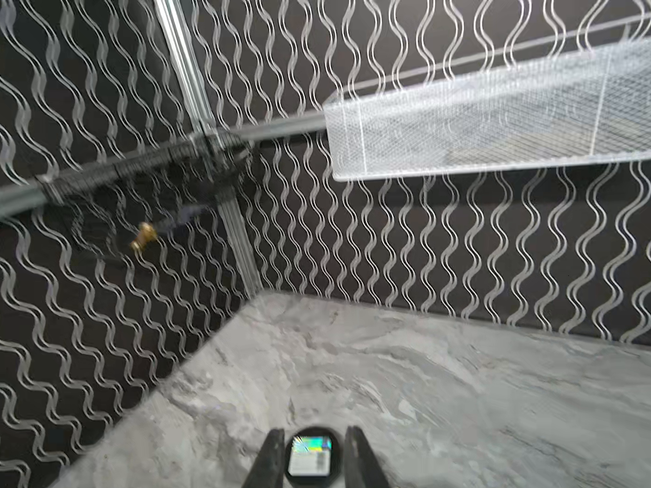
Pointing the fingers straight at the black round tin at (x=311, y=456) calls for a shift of 1 cm left and 31 cm down.
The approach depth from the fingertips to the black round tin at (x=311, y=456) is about 21 cm.
